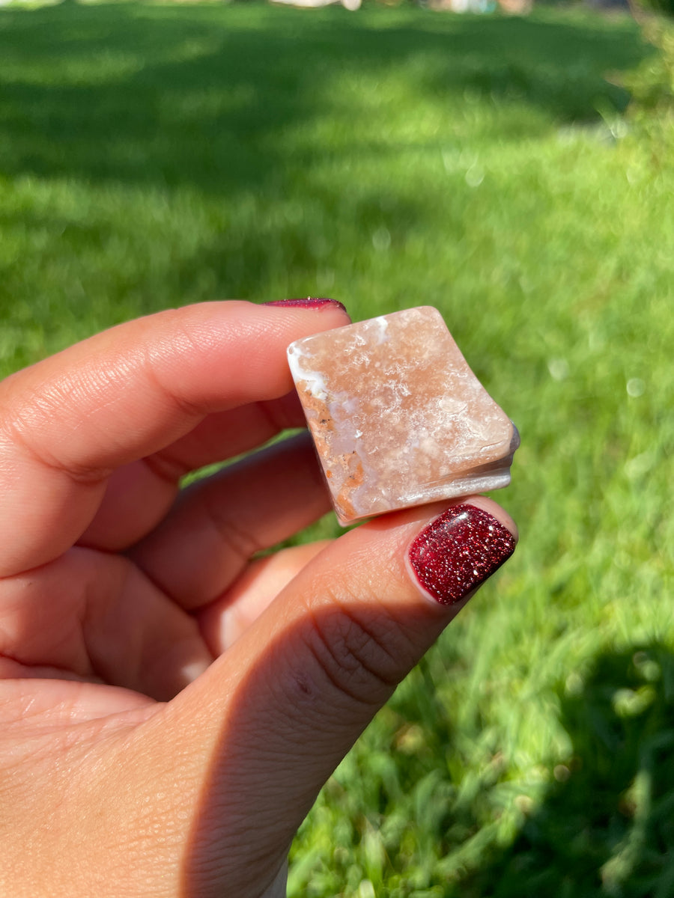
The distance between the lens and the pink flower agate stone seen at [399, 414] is 5 inches.
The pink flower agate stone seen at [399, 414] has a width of 1 inch.
